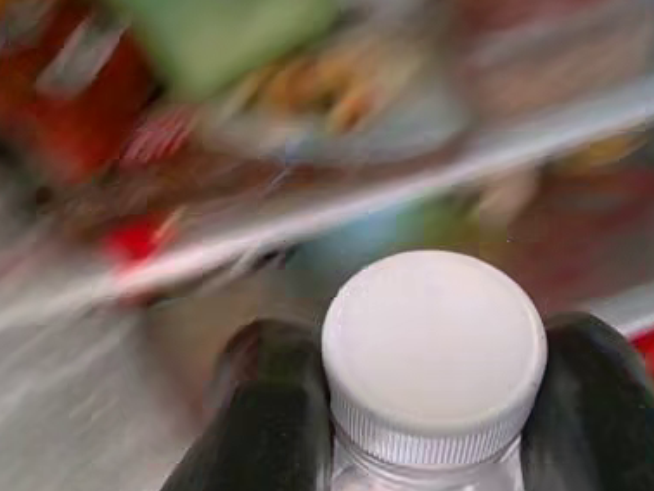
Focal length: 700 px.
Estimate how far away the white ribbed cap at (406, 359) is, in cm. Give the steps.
Physical span ≈ 2.7 cm
Endpoints: (324, 359), (544, 359)
Span in the image = 544 - 324 = 220 px
Distance = focal length · physical span / span in the image = 700 · 2.7 / 220 = 8.6 cm
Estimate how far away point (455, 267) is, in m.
0.09
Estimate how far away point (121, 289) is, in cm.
32.9
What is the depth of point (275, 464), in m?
0.07
